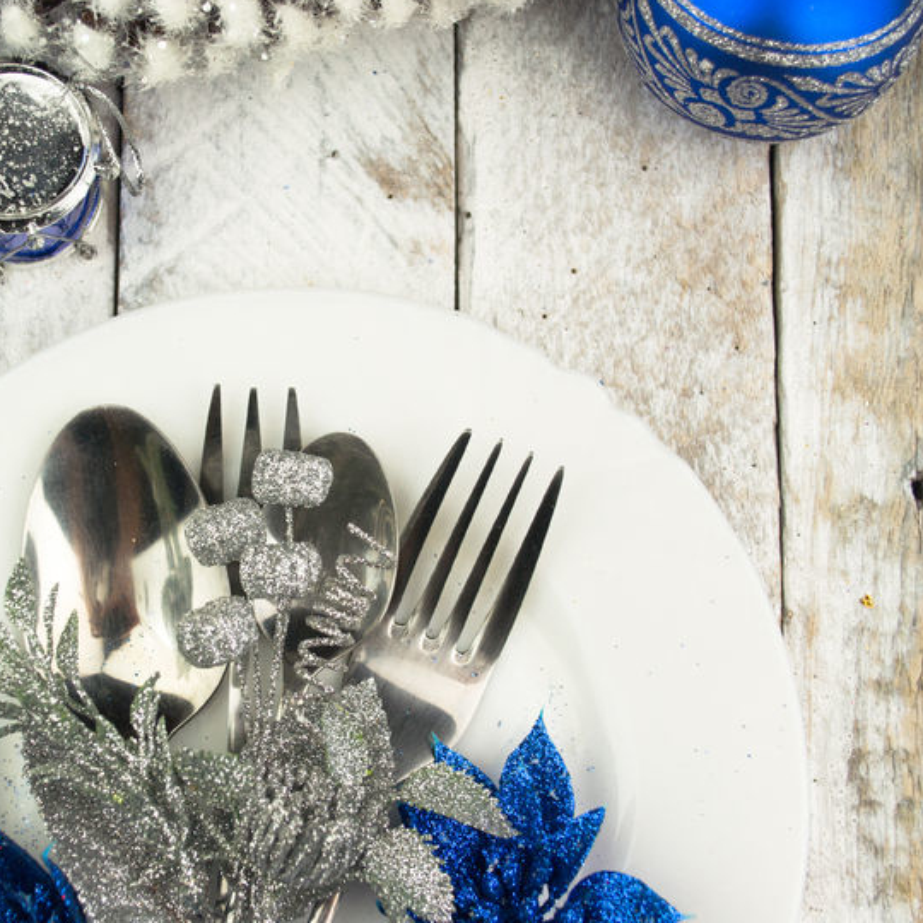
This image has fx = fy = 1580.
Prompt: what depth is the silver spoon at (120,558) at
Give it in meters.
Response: 0.361

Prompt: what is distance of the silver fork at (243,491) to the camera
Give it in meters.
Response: 0.362

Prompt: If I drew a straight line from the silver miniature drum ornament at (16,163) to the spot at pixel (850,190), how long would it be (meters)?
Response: 0.203

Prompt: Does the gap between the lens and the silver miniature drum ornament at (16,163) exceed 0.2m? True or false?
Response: true

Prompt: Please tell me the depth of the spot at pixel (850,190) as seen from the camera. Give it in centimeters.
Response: 39.1

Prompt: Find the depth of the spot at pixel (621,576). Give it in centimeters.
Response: 35.7

